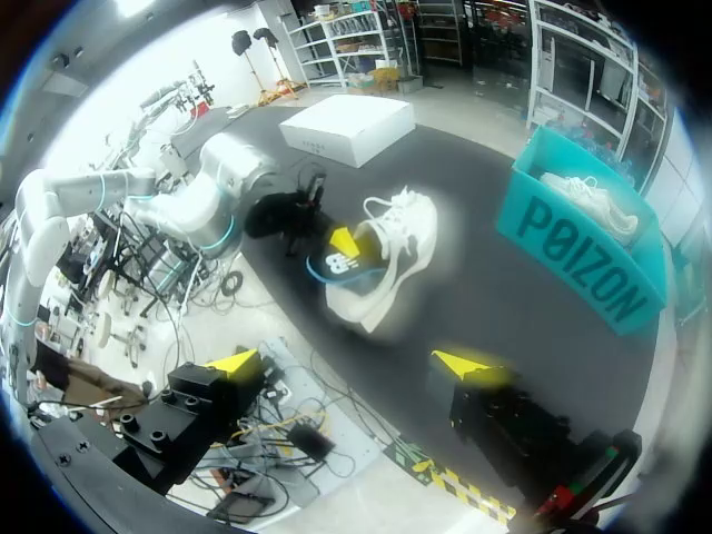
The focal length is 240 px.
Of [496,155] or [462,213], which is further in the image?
[496,155]

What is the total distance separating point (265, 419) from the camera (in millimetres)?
888

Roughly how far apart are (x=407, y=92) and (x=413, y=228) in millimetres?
3450

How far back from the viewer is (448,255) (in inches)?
16.15

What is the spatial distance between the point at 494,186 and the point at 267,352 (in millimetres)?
1164

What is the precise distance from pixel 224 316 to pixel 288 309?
123.4cm

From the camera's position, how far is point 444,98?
235.8 cm

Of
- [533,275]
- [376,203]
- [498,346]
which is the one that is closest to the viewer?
[498,346]

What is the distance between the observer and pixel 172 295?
5.347 ft

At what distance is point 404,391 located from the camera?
0.317 m

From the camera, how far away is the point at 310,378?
0.984 meters

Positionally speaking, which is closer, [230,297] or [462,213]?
[462,213]

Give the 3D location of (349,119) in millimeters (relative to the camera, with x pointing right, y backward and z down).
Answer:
(5, -585, -437)

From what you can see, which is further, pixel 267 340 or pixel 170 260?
pixel 170 260

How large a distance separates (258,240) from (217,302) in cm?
120.8

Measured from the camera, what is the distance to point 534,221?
30.8 cm

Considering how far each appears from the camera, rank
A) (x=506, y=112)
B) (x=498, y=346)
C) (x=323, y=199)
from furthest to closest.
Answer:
(x=506, y=112) > (x=323, y=199) > (x=498, y=346)

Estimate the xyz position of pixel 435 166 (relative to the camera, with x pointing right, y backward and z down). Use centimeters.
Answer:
(22.9, -54.2, -27.0)

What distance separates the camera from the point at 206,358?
1.279 m

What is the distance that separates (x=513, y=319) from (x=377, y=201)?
37.8 centimetres

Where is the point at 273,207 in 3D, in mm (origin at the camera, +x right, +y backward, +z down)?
(-95, -282, -79)

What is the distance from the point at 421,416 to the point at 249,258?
1.608 ft

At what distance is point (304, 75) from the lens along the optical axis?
11.799ft
